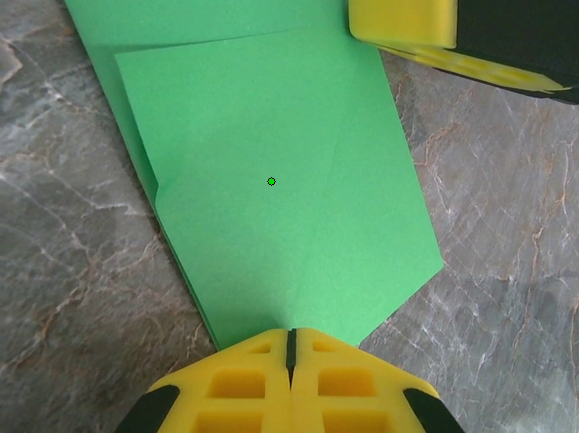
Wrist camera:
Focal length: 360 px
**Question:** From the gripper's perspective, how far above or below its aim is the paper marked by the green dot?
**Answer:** Up 1.6 in.

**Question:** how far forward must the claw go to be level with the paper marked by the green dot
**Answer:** 0.8 in.

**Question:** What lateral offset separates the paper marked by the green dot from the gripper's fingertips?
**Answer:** Left 0.2 in.

